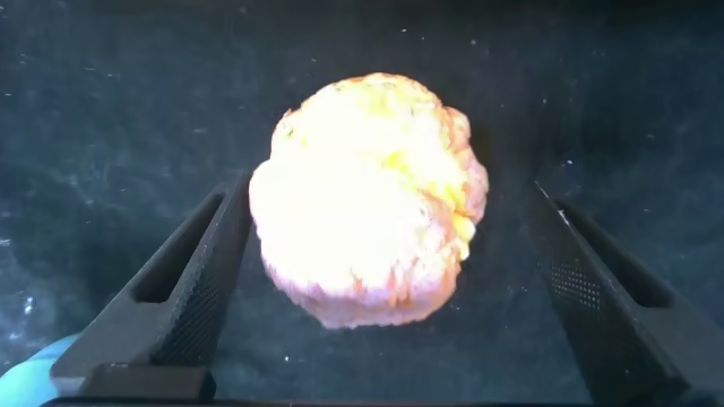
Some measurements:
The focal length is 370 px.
the rough brown round bun physical width (inches): 2.7
the rough brown round bun distance from viewpoint (inches): 3.5
